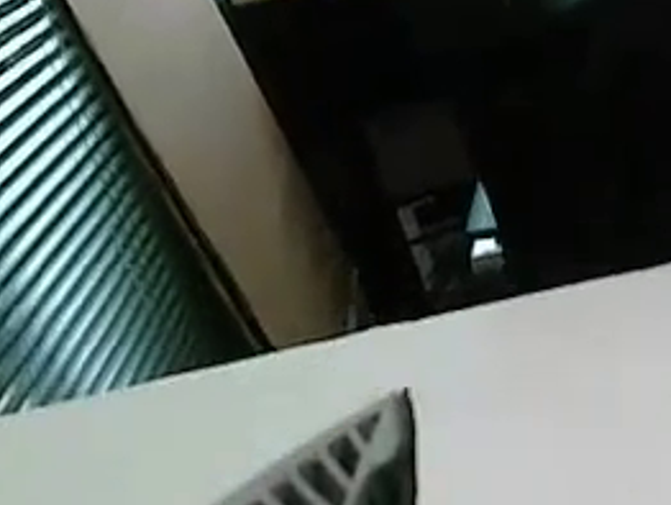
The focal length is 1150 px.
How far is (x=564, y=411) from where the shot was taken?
0.539 metres

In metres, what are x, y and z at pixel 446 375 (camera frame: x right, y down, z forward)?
(0.058, 0.064, 0.607)

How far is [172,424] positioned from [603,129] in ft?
1.295

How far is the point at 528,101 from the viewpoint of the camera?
0.869 m

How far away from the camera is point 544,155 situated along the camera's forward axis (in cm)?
90.8

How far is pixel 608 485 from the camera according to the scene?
483 mm

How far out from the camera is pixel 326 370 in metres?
0.666

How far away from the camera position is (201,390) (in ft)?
2.310

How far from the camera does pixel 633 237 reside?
92.5cm

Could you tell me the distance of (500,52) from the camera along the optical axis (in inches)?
32.78

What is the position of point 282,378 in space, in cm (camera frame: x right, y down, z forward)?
(-2.9, 7.2, 67.6)

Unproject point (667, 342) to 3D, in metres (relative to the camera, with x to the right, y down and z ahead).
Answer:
(0.162, 0.044, 0.554)

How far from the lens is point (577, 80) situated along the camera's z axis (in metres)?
0.830
